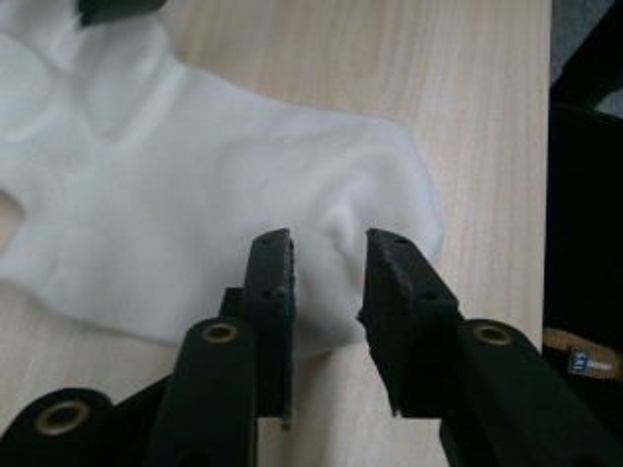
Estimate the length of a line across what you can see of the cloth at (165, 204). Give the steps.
True size ~ 8.6 cm
Opposite edges: (111, 328), (221, 79)
Size in pixels = sqrt((221 - 111)**2 + (328 - 79)**2) = 272 px
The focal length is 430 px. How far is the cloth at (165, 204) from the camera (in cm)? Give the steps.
Distance from the camera = focal length * true size / size in pixels = 430 * 8.6 / 272 = 13.6 cm
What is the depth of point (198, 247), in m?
0.128
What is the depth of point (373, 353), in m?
0.091
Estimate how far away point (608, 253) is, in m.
0.237
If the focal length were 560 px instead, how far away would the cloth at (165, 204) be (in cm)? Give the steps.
Distance from the camera = focal length * true size / size in pixels = 560 * 8.6 / 272 = 17.7 cm
